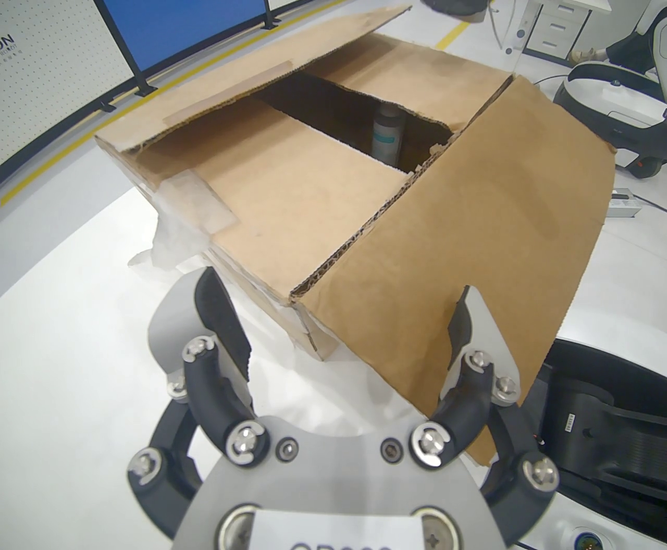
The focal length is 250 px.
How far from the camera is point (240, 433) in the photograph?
0.060 m

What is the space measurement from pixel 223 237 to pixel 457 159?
163 millimetres

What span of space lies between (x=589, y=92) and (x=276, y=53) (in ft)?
5.848

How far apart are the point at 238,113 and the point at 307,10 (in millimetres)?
3678

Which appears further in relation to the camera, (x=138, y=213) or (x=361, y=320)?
(x=138, y=213)

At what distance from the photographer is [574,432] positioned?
447mm

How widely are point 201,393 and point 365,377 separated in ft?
0.688

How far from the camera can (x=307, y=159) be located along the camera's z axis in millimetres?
175

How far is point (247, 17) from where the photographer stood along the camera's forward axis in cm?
220.0

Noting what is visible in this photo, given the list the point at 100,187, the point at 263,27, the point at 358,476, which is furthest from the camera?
the point at 263,27

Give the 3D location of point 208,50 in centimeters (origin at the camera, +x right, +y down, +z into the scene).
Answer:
(-119.8, -202.9, 211.2)

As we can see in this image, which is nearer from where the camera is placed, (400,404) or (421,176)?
(421,176)

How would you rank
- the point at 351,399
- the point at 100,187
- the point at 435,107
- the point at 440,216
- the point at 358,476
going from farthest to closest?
the point at 100,187
the point at 351,399
the point at 435,107
the point at 440,216
the point at 358,476

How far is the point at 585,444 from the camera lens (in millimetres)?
427

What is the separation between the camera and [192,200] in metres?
0.145

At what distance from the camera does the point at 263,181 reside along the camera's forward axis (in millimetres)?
163

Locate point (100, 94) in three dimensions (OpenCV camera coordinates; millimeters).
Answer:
(-1703, -1280, 1597)

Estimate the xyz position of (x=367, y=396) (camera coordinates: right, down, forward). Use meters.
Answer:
(0.027, 0.120, 0.244)

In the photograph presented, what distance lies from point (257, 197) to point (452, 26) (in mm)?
3448

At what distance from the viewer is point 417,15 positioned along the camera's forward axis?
246.2 centimetres

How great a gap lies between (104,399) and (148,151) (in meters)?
0.256

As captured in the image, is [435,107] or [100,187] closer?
[435,107]

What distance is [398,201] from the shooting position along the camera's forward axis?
0.497 feet
